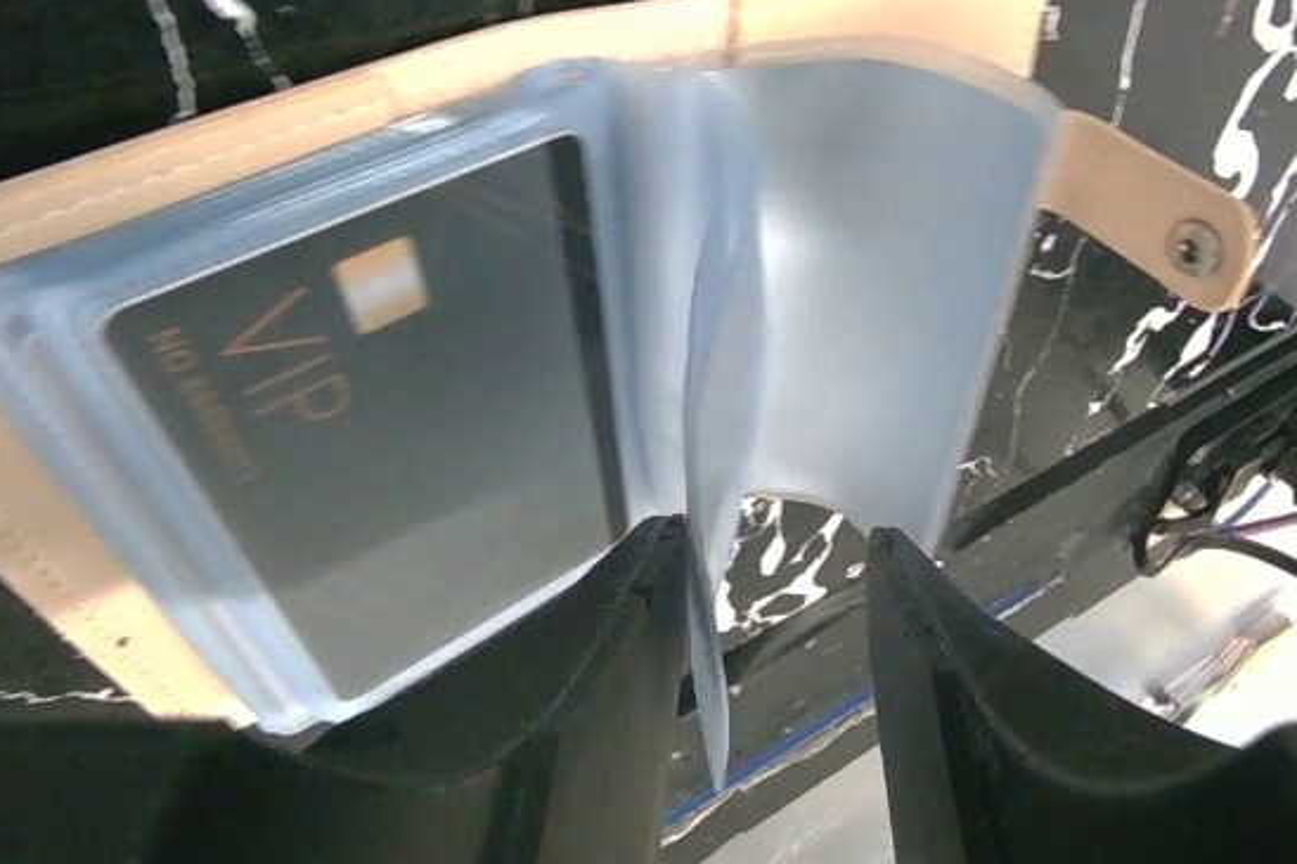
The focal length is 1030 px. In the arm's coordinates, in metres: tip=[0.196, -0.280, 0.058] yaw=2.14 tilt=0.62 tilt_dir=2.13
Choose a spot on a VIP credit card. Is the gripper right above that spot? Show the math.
VIP credit card: pixel (368, 372)
Spot straight below the gripper: (674, 426)
Gap right in the picture ~ -0.038 m
Gap up in the picture ~ 0.036 m
Picture right, in the arm's axes = (cos(yaw), sin(yaw)) = (cos(2.14), sin(2.14)) = (-0.539, 0.842)
Picture up, in the arm's axes = (-sin(yaw), cos(yaw)) = (-0.842, -0.539)
Move = gap right * picture right + gap up * picture up = -0.038 * (-0.539, 0.842) + 0.036 * (-0.842, -0.539) = (-0.010, -0.051) m
New position = tip + move = (0.196, -0.280) + (-0.010, -0.051) = (0.186, -0.331) m
Distance to move = sqrt((-0.010)**2 + (-0.051)**2) = 0.052 m
Lined up (within 0.02 m)? 0.052 >= 0.02, so no
